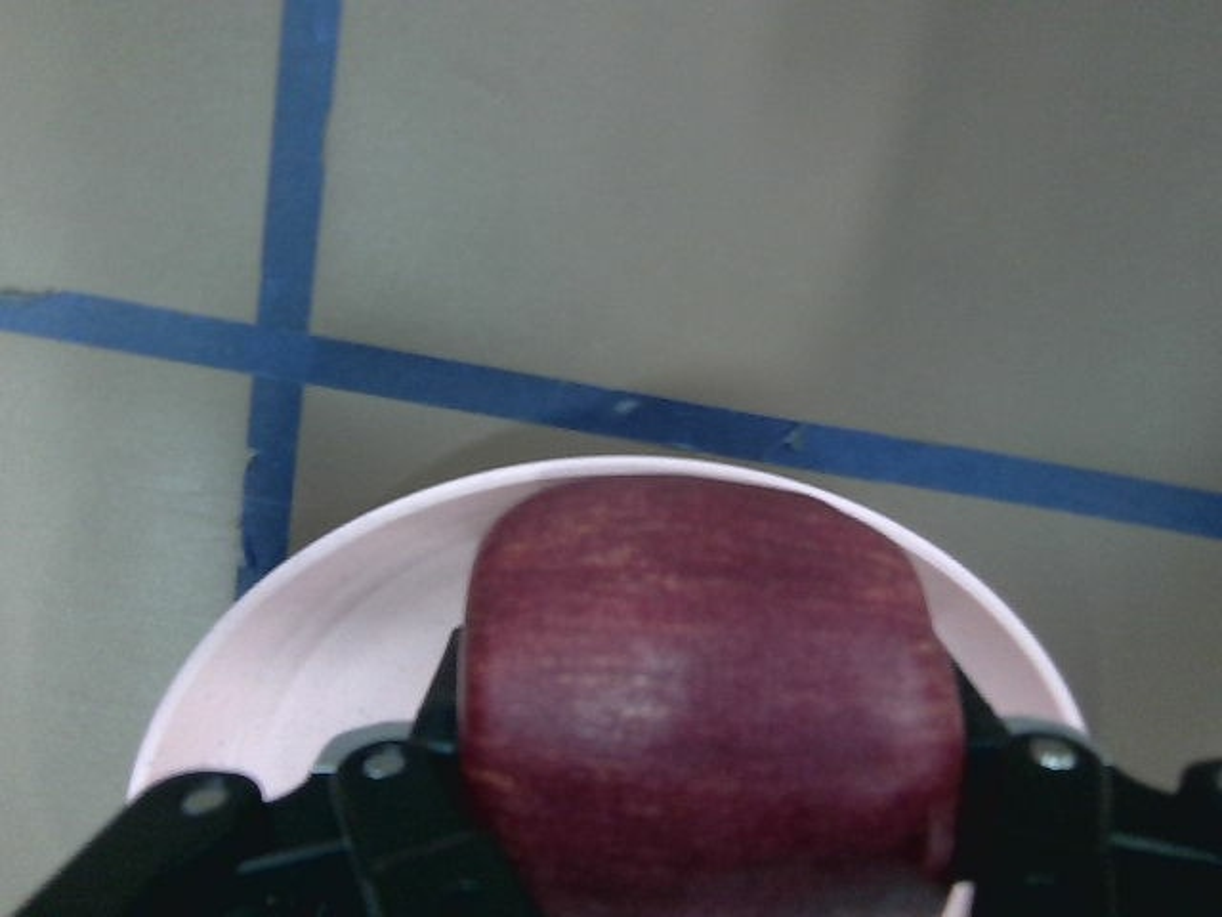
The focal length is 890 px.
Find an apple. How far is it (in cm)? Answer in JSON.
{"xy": [711, 721], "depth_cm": 11.0}
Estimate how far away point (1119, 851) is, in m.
0.09
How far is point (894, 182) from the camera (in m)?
0.16
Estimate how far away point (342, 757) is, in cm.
10.7
